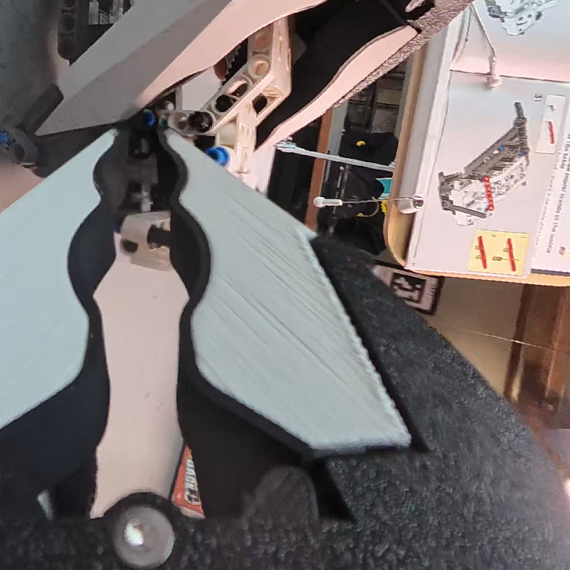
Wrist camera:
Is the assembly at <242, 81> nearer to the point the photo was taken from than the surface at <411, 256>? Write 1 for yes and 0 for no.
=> 1
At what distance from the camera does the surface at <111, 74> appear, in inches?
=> I'd say 4.8 in.
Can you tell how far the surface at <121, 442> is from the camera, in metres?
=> The surface at <121, 442> sits about 0.354 m away.
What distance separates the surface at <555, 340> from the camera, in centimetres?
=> Its depth is about 467.7 cm.
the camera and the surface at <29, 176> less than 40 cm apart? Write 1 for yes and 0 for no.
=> 1
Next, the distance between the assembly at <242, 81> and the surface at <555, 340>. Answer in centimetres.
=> About 490.4 cm.
